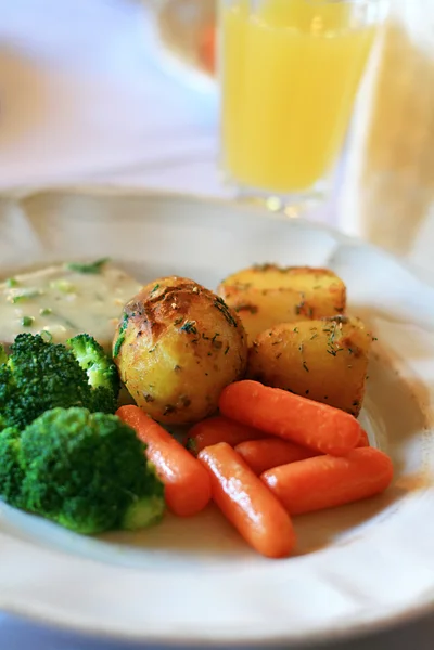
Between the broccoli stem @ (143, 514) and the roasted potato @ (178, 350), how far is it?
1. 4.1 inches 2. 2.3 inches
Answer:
2. 2.3 inches
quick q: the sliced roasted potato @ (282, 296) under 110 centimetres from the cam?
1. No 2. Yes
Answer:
2. Yes
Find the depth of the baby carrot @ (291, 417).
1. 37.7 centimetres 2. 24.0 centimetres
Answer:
1. 37.7 centimetres
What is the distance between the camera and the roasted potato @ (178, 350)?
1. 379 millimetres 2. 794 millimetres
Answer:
1. 379 millimetres
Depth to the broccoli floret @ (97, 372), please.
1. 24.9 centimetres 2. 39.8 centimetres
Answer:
2. 39.8 centimetres
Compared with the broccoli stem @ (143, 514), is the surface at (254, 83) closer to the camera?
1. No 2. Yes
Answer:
1. No
